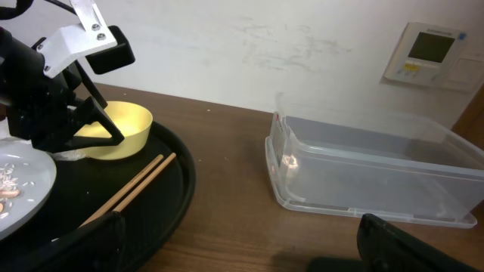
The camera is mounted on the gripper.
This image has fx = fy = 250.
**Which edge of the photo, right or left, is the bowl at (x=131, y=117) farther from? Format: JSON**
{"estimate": "right"}

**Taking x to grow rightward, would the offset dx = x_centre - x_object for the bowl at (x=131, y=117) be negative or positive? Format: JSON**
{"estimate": "positive"}

